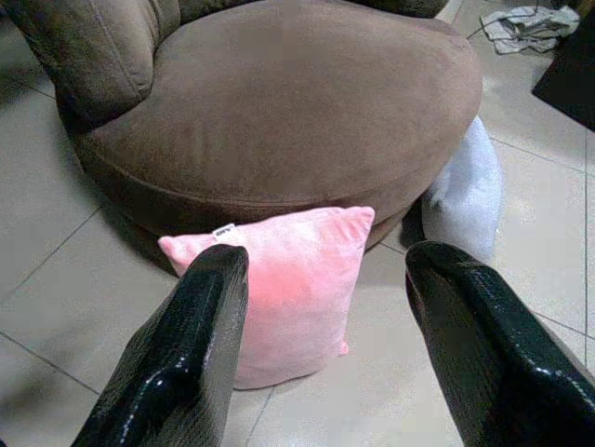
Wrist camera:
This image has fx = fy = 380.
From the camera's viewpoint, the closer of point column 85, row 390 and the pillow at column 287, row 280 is the pillow at column 287, row 280.
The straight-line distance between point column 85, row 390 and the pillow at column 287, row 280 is 502 mm.
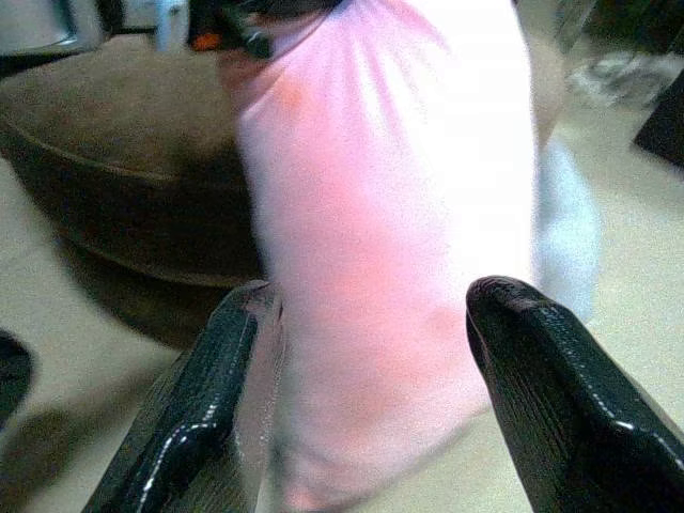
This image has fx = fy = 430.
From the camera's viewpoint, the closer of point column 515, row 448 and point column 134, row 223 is point column 515, row 448.
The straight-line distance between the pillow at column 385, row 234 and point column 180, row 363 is 204 mm.
